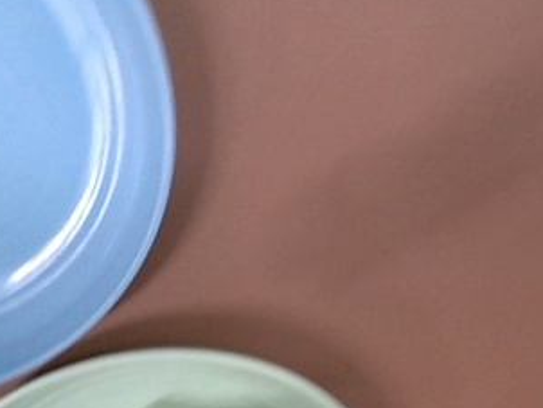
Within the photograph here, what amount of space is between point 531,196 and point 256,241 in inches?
4.82

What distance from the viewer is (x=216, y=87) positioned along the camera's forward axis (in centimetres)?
27.0

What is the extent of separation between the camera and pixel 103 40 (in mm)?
238

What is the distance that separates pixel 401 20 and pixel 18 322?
7.12 inches

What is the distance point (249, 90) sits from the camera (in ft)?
0.89

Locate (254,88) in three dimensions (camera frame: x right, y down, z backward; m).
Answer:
(-0.005, -0.043, -0.271)

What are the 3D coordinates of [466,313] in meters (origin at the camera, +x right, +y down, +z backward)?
(0.090, 0.050, -0.310)

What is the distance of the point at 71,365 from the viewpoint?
0.934 ft

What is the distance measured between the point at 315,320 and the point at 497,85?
0.13m

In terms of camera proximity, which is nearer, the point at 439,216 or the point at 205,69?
the point at 205,69

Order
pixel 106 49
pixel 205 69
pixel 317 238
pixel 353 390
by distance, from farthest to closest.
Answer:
pixel 353 390 → pixel 317 238 → pixel 205 69 → pixel 106 49

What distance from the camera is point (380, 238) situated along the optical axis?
0.965ft

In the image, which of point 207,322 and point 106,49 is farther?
point 207,322

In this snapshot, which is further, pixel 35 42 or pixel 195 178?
pixel 195 178

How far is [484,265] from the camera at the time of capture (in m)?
0.30

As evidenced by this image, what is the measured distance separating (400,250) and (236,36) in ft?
0.36

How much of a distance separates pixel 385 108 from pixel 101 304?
131 mm

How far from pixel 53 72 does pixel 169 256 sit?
0.08m

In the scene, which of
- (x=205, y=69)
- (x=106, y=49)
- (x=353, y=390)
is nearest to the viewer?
(x=106, y=49)

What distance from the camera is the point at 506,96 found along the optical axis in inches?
11.17

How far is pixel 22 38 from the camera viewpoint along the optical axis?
24.4 centimetres

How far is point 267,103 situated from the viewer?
0.898 ft

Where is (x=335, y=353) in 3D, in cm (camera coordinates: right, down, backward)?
(2.8, 6.7, -30.6)
